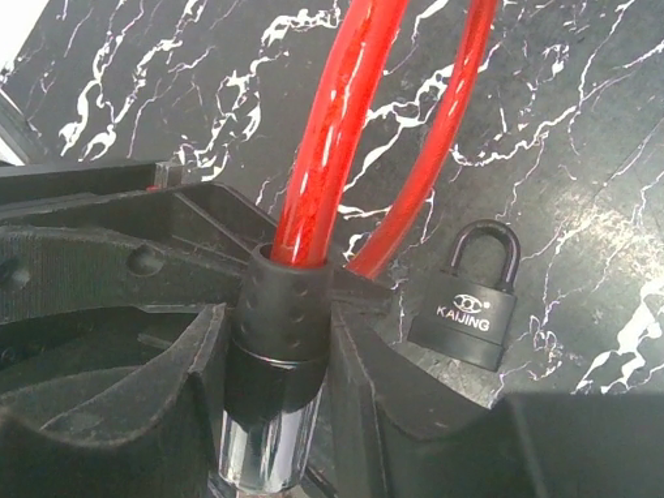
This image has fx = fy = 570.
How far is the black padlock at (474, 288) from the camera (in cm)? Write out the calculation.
Physical size ≈ 8.8 cm
Endpoints: (452, 356), (496, 222)
Apparent size = √((496 − 452)² + (356 − 222)²) = 141 px
Distance from the camera = focal length × physical size / apparent size = 570 × 8.8 / 141 = 35.6 cm
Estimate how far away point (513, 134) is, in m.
0.36
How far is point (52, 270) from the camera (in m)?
0.14
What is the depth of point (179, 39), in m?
0.48
